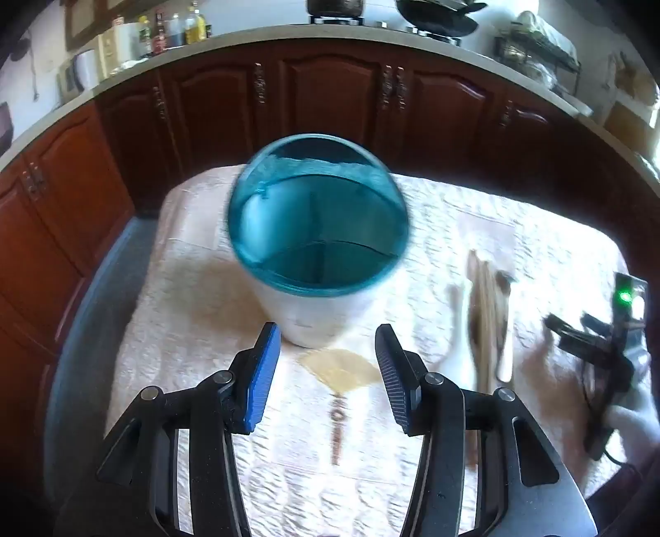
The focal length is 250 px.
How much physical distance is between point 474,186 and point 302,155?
0.95 m

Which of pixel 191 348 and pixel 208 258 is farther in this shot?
pixel 208 258

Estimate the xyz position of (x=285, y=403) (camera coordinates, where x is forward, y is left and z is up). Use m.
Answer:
(0.193, 0.035, -0.112)

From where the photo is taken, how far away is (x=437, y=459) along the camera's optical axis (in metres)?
0.04

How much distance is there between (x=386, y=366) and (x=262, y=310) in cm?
17.2

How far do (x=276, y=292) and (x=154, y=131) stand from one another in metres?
1.04

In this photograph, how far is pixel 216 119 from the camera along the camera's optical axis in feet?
2.38

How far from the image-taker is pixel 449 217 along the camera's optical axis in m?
0.30

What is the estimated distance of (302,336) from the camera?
0.20m

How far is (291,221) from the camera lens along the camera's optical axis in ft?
0.67

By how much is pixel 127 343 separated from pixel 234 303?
0.14 metres

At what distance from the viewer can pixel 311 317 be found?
0.17m

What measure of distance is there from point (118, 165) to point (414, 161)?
130.1cm

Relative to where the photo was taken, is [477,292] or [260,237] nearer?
[260,237]

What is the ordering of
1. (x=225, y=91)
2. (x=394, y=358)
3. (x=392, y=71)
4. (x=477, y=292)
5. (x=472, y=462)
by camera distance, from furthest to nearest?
(x=225, y=91), (x=392, y=71), (x=477, y=292), (x=472, y=462), (x=394, y=358)

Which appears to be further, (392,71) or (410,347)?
(392,71)

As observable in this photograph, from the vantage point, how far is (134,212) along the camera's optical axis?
1.03 meters

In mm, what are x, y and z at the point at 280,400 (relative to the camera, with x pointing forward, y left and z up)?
(195, 39, -110)

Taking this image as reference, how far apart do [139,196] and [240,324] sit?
3.960 feet

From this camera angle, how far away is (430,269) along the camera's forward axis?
0.938 feet

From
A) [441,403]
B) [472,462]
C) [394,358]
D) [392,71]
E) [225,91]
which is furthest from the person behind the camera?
[225,91]

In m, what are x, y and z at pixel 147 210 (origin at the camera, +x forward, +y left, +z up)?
(1.062, 0.930, 0.315)

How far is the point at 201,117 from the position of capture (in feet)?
2.33
